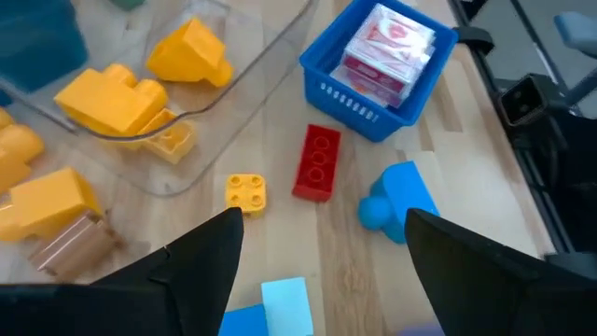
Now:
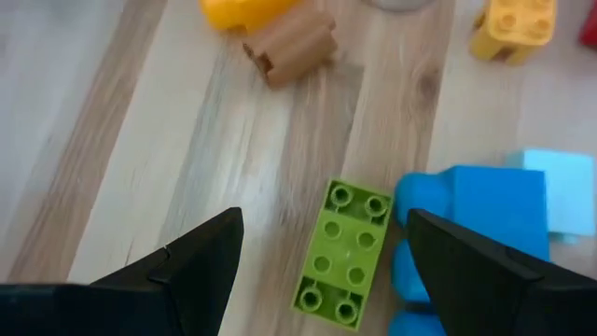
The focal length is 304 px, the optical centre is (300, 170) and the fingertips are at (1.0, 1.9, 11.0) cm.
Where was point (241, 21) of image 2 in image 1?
[35, 231]
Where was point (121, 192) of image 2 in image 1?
out of view
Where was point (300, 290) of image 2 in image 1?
out of view
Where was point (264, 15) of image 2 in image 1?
[55, 226]
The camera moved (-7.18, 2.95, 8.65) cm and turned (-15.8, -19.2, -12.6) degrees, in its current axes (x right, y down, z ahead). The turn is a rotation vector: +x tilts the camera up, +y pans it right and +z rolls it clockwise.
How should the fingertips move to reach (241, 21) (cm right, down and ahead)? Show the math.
In image 1: (35, 231)
Lens distortion: small
Without the rotation = (35, 231) rotated by (15.8, 19.2, 12.6) degrees = (180, 104)
Disparity in y = 104 - 21 = 83 px
Pixels from centre = 104 - 170 = -66 px
Depth = (focal length * move down - pixels from centre * move ahead) / disparity = (304 * 2.95 - (-66) * 8.65) / 83 = (896.8 - (-570.9)) / 83 = 1467.7 / 83 = 17.7 cm
Right of the camera = (x - centre x) * depth / focal length = (241 - 300) * 17.7 / 304 = -3.4 cm
Down from the camera = (y - centre y) * depth / focal length = (21 - 170) * 17.7 / 304 = -8.7 cm
From the fingertips = (right, down, depth) - fingertips = (-3.4, -8.7, 17.7) - (1.0, 1.9, 11.0) = (-4.4, -10.6, 6.7) cm
Between the fingers? no
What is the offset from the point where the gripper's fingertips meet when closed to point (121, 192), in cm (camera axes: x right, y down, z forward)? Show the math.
In image 1: out of view, so can't triangulate
Depth by eye: about 17.1 cm
Right of the camera = (x - centre x) * depth / focal length = (121 - 300) * 17.1 / 304 = -10.1 cm
Down from the camera = (y - centre y) * depth / focal length = (192 - 170) * 17.1 / 304 = 1.2 cm
From the fingertips = (right, down, depth) - fingertips = (-10.1, 1.2, 17.1) - (1.0, 1.9, 11.0) = (-11.1, -0.7, 6.1) cm
Between the fingers? no
